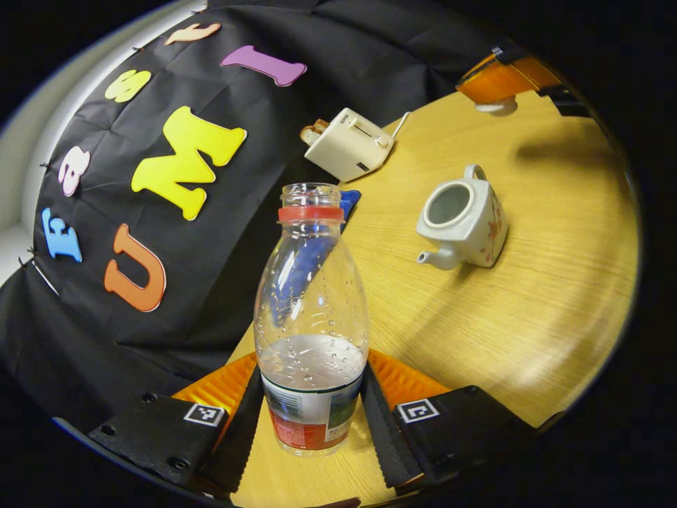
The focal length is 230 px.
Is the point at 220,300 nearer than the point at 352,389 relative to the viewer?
No

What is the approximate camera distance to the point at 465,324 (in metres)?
0.150

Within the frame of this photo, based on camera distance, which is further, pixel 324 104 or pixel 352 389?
pixel 324 104

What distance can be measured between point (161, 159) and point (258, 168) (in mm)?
314

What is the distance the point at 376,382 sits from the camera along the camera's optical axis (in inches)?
3.77

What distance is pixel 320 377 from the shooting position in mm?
86

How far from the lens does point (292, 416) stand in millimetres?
84

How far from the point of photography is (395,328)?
0.209m

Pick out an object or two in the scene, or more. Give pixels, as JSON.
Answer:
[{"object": "white teapot lid", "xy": [496, 106]}, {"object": "wooden table", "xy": [554, 310]}, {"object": "clear water bottle", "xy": [311, 296]}]

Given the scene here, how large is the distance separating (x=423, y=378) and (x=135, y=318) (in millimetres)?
892

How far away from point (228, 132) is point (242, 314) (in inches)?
24.64

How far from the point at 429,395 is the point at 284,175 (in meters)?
0.610

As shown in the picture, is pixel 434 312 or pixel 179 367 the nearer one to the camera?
pixel 434 312

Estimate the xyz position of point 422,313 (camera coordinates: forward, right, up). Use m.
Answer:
(0.194, 0.080, -0.063)

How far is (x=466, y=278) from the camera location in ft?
0.576

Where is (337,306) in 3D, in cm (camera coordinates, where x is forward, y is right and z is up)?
(9.6, 0.0, -2.6)

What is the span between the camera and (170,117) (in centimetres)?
40.2

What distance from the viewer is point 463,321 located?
0.502ft
